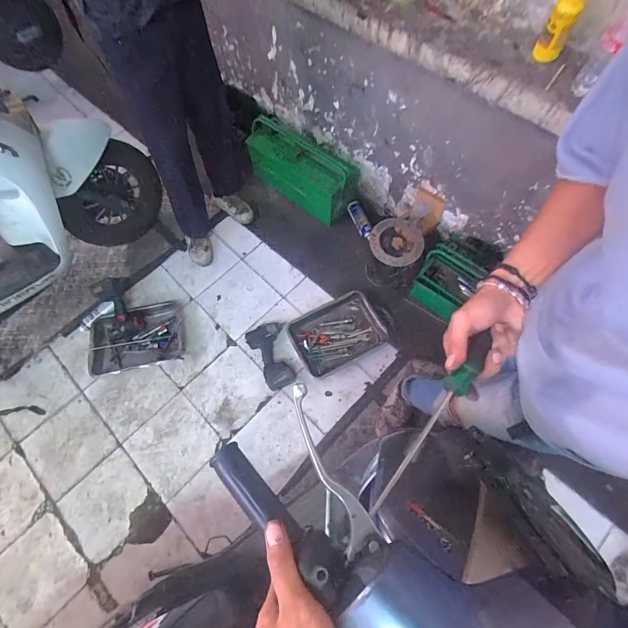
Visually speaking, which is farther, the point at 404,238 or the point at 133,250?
the point at 133,250

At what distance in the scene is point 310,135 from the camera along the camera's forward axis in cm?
170.4

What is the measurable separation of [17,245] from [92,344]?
475mm

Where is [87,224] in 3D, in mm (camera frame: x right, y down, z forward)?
(-995, -394, 1435)

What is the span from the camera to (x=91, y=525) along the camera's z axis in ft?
3.974

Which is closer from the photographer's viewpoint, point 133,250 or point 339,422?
point 339,422

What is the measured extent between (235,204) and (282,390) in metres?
0.948

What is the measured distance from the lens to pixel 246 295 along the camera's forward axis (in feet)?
5.096

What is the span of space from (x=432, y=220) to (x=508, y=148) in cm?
41.3

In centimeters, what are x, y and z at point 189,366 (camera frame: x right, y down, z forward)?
(-54.2, 22.9, 141.7)

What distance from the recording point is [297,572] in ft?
0.897

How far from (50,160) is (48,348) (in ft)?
2.661

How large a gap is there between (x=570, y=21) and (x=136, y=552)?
206.3cm

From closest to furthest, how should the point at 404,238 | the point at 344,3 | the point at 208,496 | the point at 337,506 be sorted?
the point at 337,506
the point at 344,3
the point at 208,496
the point at 404,238

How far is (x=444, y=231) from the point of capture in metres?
1.500

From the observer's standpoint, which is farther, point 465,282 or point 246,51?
point 246,51

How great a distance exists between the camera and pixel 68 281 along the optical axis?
62.31 inches

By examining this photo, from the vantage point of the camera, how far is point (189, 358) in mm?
1434

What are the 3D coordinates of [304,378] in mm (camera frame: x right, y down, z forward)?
(-40, 271, 1362)

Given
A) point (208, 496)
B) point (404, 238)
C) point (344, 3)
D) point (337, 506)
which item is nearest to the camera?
point (337, 506)

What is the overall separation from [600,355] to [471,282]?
3.264ft

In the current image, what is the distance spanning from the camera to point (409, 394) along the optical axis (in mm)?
1175

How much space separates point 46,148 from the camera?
3.570ft
